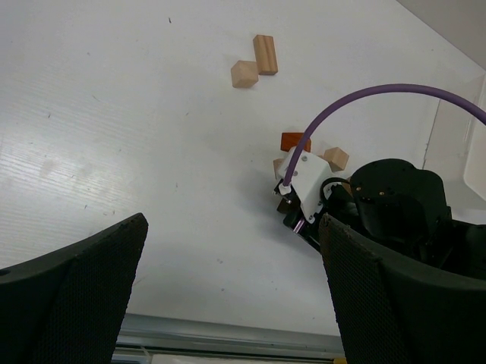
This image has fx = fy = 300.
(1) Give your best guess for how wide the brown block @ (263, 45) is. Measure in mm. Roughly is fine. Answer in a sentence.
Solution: The width across the brown block @ (263, 45) works out to 31 mm.
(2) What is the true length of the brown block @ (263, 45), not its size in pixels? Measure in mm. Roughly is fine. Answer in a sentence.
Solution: The longest measurement of the brown block @ (263, 45) is around 62 mm.
